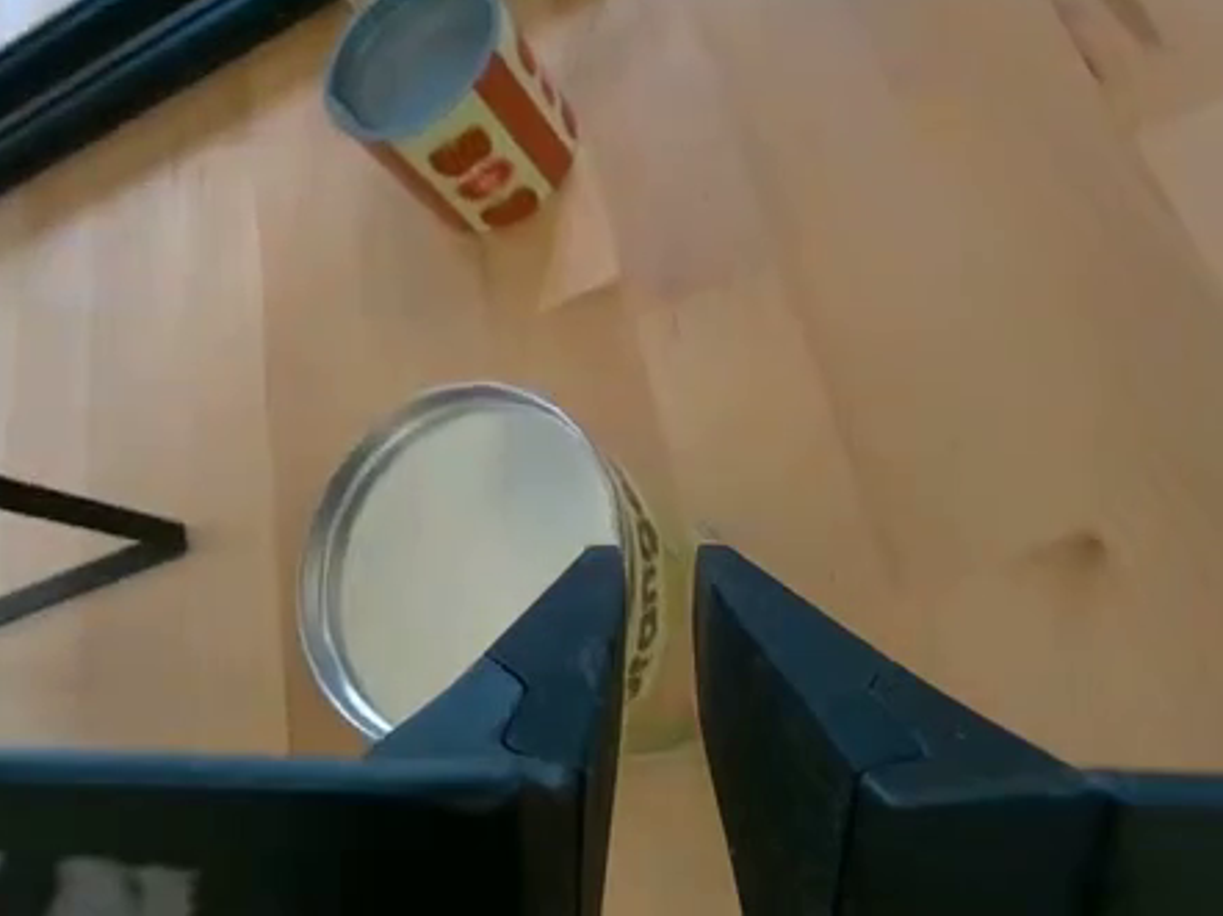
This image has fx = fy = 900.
Question: So how far away from us is the pink-labelled can at (441, 95) in this picture? (in millimeters) Digits only.
Answer: 270

Question: The pink-labelled can at (441, 95): how wide? (in millimeters) Digits only.
Answer: 57

Question: How much length does the pink-labelled can at (441, 95) have? (in millimeters) Digits only.
Answer: 85

